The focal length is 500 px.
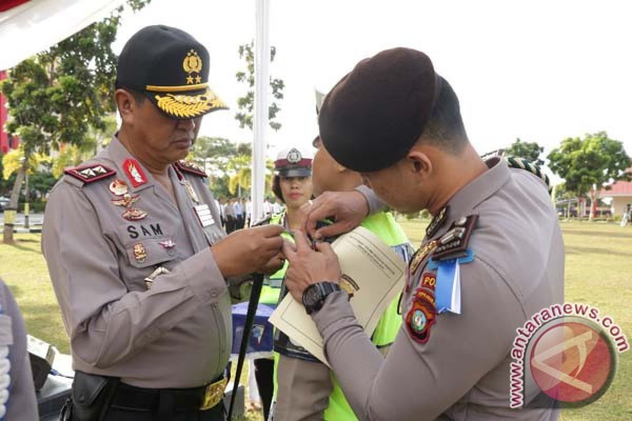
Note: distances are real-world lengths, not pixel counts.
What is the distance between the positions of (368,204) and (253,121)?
8.86 ft

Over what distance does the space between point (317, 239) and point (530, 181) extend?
65cm

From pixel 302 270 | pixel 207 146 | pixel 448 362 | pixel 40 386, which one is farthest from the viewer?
pixel 207 146

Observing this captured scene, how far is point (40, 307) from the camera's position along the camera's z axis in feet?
24.6

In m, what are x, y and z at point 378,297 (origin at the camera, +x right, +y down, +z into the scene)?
(0.19, 0.26, 1.50)

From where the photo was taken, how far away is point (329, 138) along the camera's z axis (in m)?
1.14

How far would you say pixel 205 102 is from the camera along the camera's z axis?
1.72m

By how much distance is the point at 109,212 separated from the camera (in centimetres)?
156

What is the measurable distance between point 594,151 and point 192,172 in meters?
65.4

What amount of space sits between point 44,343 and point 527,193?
3.41 metres

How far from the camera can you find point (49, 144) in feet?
57.1

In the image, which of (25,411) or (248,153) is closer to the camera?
(25,411)

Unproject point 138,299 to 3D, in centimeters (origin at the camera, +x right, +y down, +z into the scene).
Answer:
(-49, 25, 140)

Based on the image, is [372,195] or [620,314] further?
[620,314]

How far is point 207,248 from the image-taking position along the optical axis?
1.50 m

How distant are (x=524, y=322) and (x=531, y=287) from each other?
7 cm

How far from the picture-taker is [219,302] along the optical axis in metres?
1.79

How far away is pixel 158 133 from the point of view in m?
1.71

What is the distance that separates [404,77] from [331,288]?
0.54m

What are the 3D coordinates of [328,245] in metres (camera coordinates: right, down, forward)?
(0.04, 0.10, 1.42)

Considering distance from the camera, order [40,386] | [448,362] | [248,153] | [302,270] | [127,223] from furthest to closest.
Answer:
[248,153], [40,386], [127,223], [302,270], [448,362]

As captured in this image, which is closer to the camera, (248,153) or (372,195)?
(372,195)

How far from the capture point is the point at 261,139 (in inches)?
165
